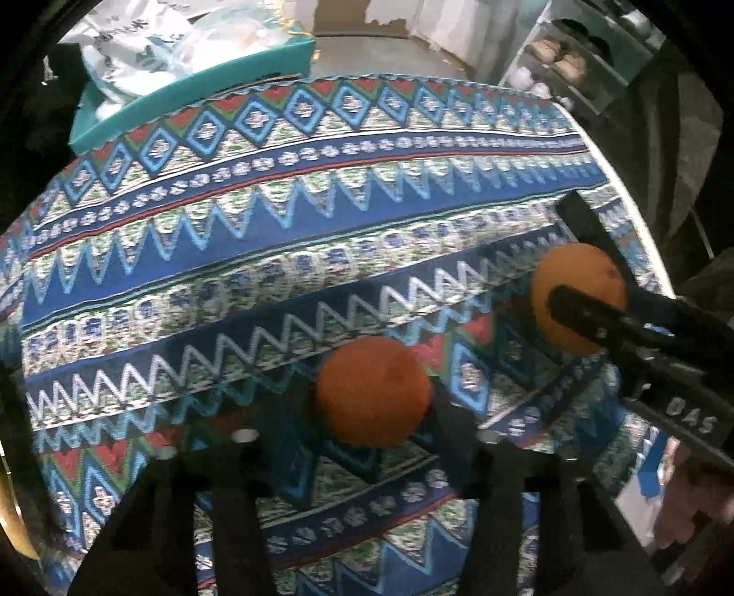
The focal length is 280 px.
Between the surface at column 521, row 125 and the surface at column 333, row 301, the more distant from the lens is the surface at column 521, row 125.
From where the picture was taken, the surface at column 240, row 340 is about 12 centimetres away.
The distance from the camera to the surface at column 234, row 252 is 14 centimetres.
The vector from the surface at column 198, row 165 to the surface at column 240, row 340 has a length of 12 centimetres.
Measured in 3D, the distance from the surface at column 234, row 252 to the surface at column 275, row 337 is 5 centimetres.
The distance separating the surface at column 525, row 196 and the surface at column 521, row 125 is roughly 11 centimetres.
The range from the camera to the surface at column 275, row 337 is 13 centimetres.
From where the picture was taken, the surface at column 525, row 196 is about 20 centimetres away.
